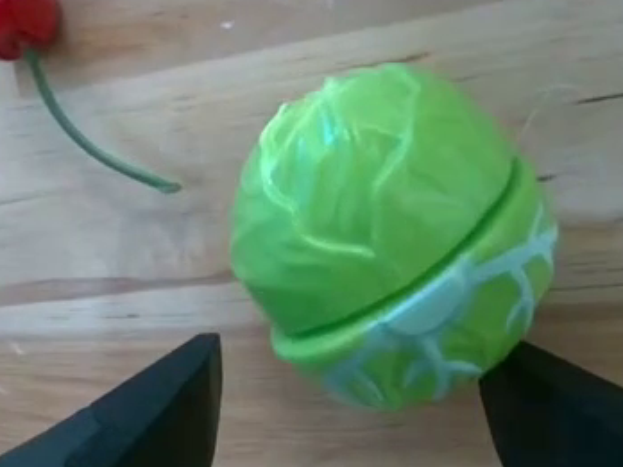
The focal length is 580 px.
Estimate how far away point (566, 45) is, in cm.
10.4
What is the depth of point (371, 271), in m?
0.076
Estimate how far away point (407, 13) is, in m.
0.109
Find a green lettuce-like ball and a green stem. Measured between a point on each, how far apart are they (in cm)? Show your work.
Green lettuce-like ball: pixel (389, 238), depth ≈ 7.5 cm
Green stem: pixel (67, 122), depth ≈ 12.4 cm
Gap across the image ≈ 6.7 cm
Depth gap = 12.4 - 7.5 = 4.9 cm
Total distance = sqrt(gap across the image^2 + depth gap^2) = sqrt(6.7^2 + 4.9^2) = 8.3 cm
